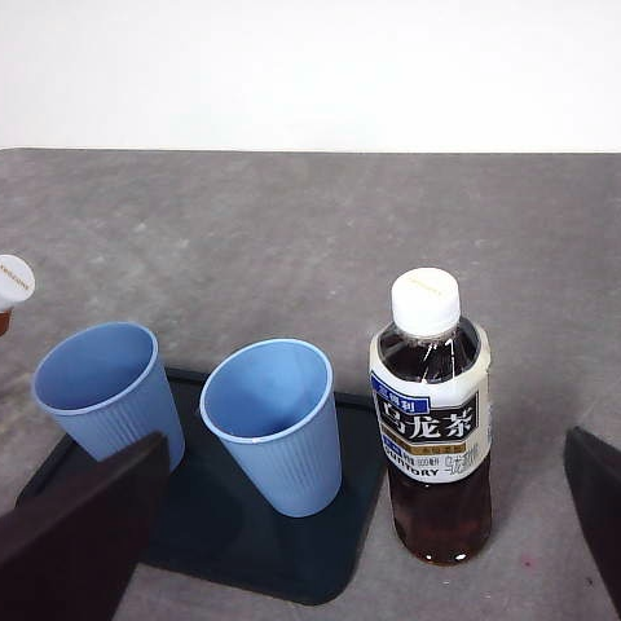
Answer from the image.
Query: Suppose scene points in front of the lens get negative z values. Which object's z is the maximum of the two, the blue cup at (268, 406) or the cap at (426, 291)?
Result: the cap
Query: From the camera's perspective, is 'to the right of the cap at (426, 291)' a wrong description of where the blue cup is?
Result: yes
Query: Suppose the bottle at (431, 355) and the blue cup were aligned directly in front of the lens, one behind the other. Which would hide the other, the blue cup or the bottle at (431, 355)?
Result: the bottle
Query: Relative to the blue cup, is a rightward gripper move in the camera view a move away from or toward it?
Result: away from
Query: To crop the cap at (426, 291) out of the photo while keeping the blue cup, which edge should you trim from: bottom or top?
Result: top
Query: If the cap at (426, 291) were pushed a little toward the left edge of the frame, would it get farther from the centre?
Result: no
